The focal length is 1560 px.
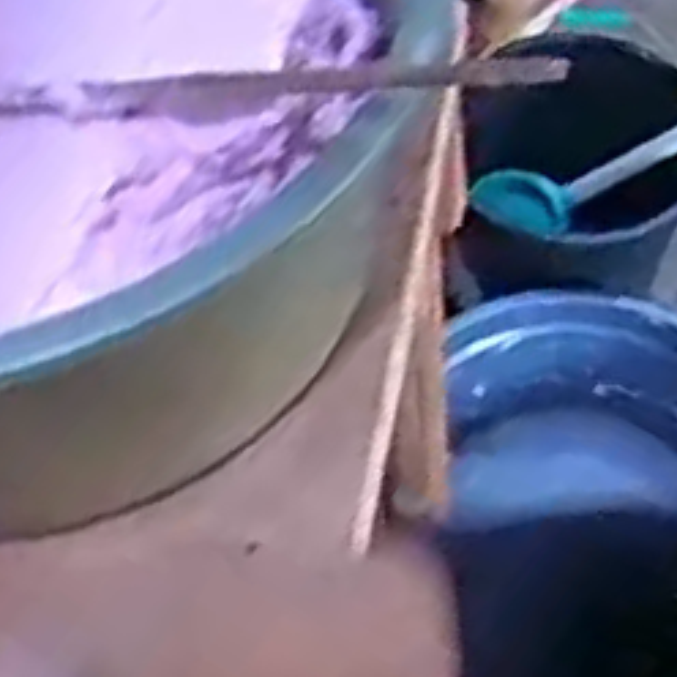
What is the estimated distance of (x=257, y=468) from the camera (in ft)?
2.141

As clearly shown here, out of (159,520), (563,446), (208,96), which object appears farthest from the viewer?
(563,446)

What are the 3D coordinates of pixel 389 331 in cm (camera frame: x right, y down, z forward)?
(2.3, -0.3, 70.0)

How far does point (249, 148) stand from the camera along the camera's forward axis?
0.574 m

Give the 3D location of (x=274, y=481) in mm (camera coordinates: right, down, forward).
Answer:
(-26, 59, 648)

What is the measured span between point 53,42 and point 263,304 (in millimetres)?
147

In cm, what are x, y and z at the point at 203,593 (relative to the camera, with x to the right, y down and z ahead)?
(-5.6, 10.6, 65.2)

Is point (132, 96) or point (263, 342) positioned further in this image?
point (263, 342)

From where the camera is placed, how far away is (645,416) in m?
1.555

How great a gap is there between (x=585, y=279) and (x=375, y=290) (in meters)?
1.001

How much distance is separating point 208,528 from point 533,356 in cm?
93.1

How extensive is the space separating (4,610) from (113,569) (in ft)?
0.166

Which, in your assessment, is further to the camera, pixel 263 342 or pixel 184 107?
pixel 263 342

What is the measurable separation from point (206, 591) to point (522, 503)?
3.181 feet

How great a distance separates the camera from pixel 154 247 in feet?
1.888

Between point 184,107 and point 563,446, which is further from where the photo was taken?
point 563,446

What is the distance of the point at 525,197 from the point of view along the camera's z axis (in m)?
1.708

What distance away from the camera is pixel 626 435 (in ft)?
5.123

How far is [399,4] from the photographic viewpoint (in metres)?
0.693

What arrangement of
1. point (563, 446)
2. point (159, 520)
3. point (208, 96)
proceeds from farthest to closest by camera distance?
1. point (563, 446)
2. point (159, 520)
3. point (208, 96)

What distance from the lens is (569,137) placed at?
64.14 inches

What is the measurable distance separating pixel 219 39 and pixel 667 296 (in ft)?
3.650

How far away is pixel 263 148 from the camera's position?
1.882ft
